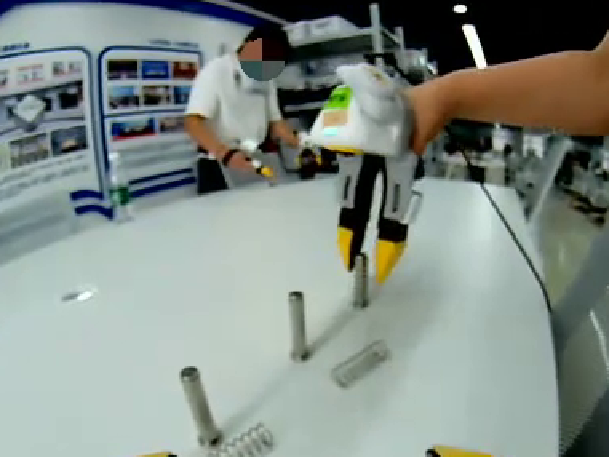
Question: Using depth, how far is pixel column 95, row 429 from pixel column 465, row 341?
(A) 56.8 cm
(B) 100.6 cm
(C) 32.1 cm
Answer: (C) 32.1 cm

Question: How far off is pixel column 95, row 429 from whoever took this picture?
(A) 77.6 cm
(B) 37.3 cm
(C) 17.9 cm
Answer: (C) 17.9 cm

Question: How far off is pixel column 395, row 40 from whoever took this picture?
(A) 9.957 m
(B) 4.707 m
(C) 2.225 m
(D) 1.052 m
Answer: (C) 2.225 m

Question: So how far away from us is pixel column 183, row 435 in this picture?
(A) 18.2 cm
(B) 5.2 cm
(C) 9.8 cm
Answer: (A) 18.2 cm

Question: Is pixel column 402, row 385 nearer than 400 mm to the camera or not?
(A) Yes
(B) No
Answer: (A) Yes

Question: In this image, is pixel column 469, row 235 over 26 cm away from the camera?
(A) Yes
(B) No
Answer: (A) Yes

